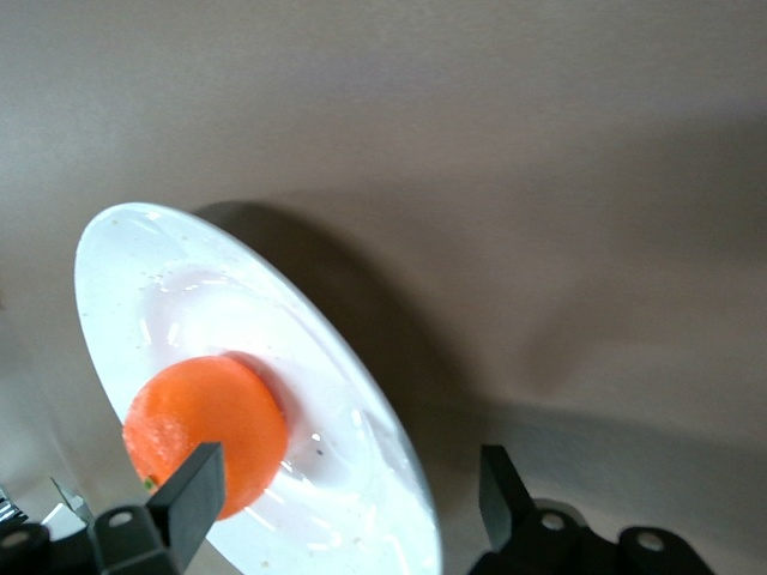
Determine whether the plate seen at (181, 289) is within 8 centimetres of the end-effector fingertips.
No.
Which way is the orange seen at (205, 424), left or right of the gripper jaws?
Left.
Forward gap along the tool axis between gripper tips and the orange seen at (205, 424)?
About 33 millimetres.
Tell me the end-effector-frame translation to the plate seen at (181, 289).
88 millimetres to the left; 52 millimetres up; 67 millimetres forward.
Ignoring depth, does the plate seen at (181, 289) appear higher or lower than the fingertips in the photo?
Higher.
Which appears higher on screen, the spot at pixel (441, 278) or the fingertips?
The spot at pixel (441, 278).
